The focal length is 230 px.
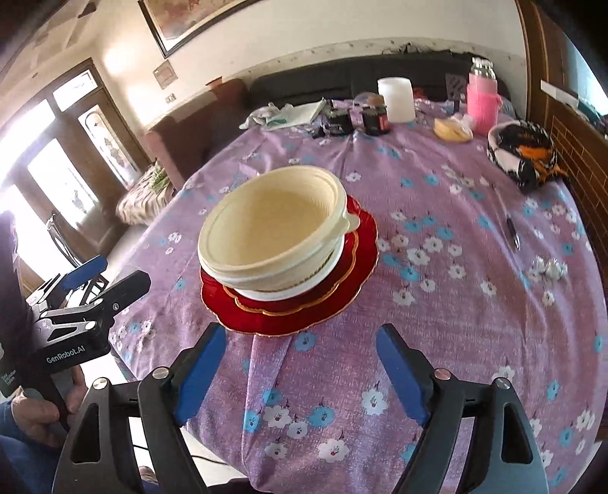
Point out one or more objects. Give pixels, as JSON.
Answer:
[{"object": "pen", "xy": [511, 230]}]

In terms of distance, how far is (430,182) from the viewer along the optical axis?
30.6cm

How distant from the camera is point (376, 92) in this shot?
1.13 m

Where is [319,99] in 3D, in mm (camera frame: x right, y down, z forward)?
(129, -1126, 1333)

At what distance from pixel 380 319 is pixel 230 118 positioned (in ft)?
6.12

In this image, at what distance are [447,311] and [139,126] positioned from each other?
3.72m

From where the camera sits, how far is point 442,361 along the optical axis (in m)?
0.17

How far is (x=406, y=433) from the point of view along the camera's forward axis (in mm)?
141

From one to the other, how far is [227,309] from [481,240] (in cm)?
30.6

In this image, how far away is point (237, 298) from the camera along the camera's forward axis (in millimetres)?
245

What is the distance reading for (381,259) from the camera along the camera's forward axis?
0.26m

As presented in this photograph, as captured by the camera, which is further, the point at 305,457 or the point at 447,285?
the point at 447,285

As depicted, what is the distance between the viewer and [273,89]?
4.600 ft

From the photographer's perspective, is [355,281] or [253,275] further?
[355,281]

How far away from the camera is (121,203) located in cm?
209.7

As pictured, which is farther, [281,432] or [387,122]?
[387,122]

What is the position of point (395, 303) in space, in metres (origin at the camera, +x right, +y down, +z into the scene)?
(0.096, 0.042, 0.221)

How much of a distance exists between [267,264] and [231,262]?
6.5 cm
